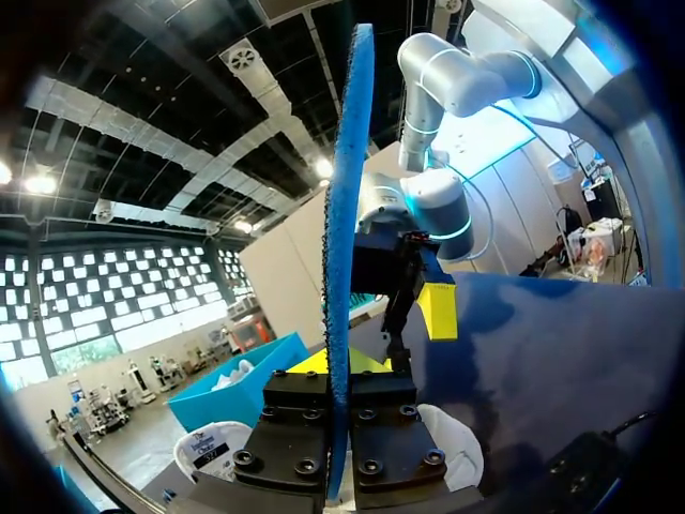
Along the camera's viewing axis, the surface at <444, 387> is 281 mm out.
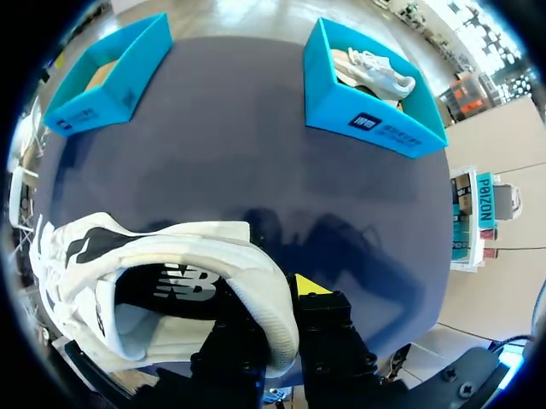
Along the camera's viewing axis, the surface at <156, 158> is 274 mm out.
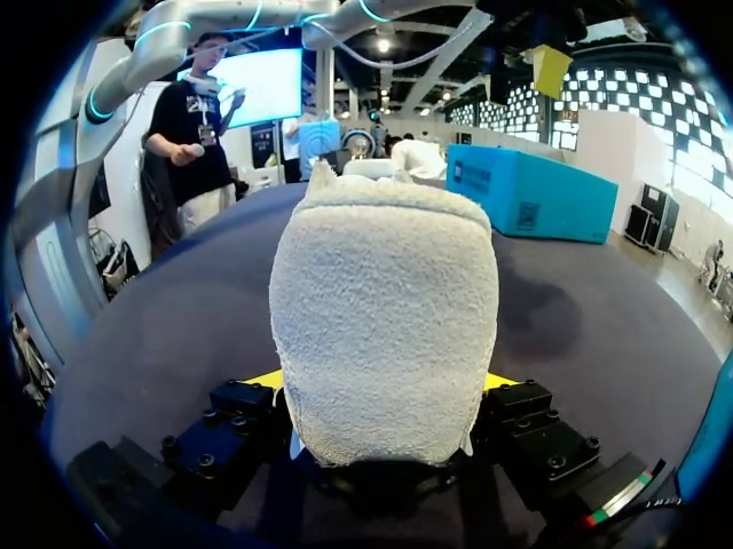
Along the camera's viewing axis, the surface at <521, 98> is 4482 mm out.
